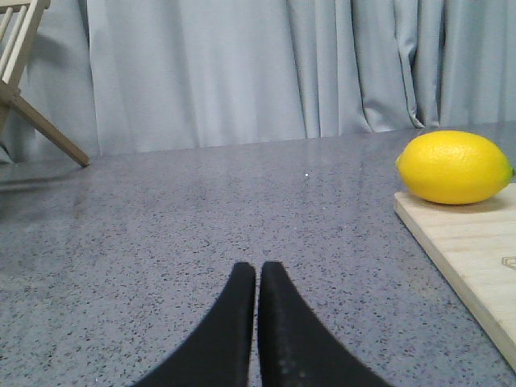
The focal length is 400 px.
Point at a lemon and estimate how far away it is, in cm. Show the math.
Position in the image: (448, 167)
Opposite edges: (455, 131), (455, 203)
Span in the image = 203 - 131 = 72 px
Real span: about 6.2 cm
Distance from the camera = focal length * real span / span in the image = 400 * 6.2 / 72 = 34.4 cm
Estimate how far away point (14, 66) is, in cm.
51.1
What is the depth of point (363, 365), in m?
0.07
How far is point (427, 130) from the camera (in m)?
0.69
